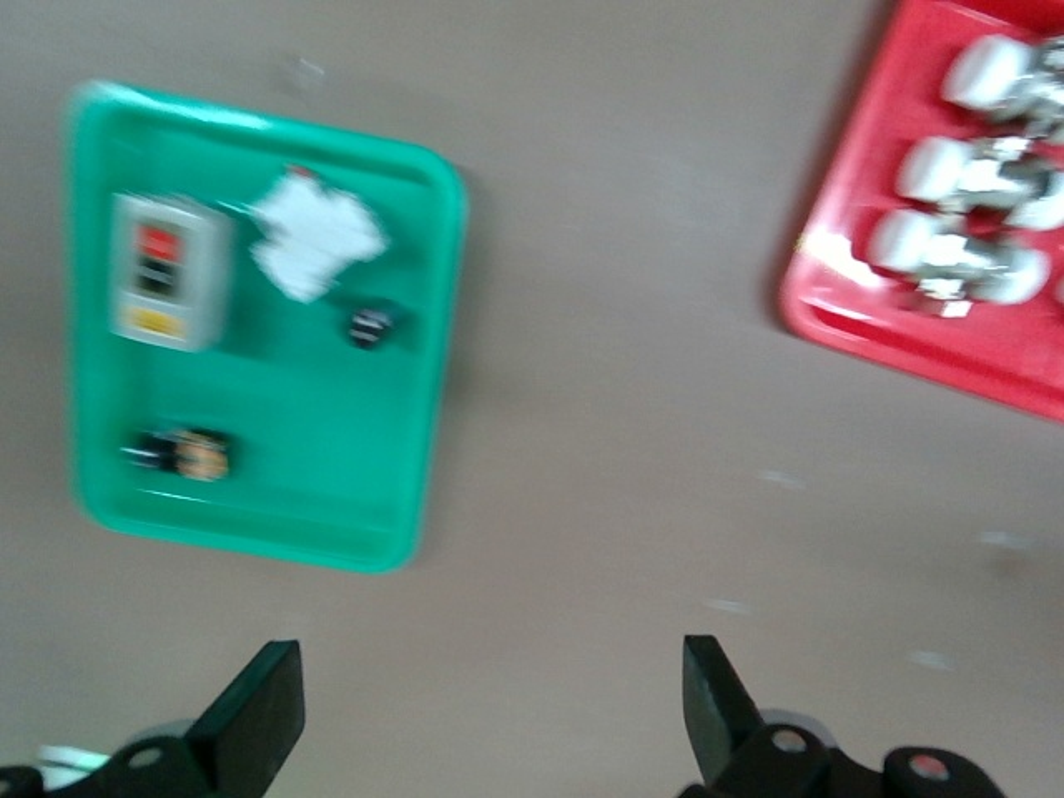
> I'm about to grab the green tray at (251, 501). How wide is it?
Approximately 26.8 centimeters.
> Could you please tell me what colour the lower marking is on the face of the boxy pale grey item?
Yellow
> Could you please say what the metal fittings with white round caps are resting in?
The red tray
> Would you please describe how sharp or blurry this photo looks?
Somewhat blurry
